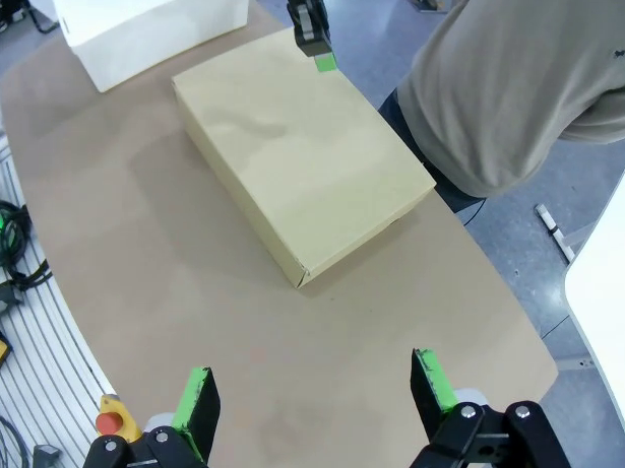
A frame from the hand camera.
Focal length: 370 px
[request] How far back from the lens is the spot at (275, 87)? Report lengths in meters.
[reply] I'd say 0.451 m.
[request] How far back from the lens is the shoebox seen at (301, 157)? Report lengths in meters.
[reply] I'd say 0.422 m.
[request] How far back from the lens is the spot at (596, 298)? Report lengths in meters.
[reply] I'd say 0.472 m.
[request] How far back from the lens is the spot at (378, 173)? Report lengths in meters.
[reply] I'd say 0.421 m.
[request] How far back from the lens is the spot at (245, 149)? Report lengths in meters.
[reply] I'd say 0.427 m.
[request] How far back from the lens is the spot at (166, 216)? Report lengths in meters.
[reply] I'd say 0.532 m.
